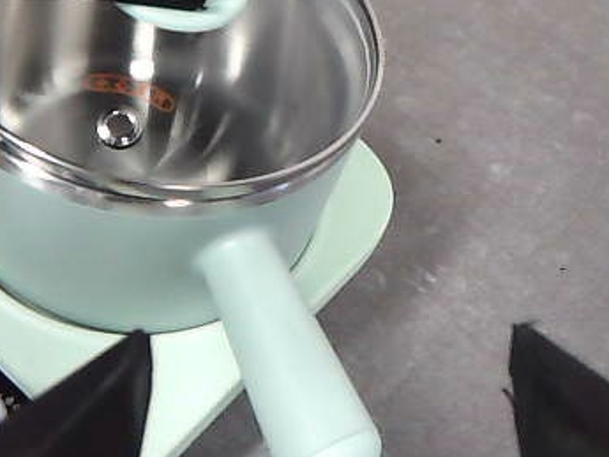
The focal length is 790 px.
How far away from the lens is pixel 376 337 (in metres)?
0.395

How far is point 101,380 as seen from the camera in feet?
0.345

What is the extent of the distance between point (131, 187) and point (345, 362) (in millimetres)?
181

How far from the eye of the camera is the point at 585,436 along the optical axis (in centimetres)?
9.2

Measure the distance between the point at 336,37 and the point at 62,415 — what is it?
23.5 centimetres

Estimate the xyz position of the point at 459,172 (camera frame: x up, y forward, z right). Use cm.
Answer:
(3.4, 47.1, 9.3)

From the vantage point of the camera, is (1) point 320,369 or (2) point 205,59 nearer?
(1) point 320,369

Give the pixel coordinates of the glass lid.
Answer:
[214,52]

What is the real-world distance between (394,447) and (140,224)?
0.589 feet

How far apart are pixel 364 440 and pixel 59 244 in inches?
4.56

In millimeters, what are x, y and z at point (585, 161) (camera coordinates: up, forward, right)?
(43, 500, 178)

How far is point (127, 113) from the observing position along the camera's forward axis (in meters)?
0.322

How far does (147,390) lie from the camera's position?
4.78 inches

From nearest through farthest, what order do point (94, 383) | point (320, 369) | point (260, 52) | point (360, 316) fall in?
point (94, 383) → point (320, 369) → point (260, 52) → point (360, 316)

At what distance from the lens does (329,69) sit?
0.307 m

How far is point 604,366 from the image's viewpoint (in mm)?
416

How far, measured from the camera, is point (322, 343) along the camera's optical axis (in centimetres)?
25.2

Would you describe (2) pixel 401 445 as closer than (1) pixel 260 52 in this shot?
No
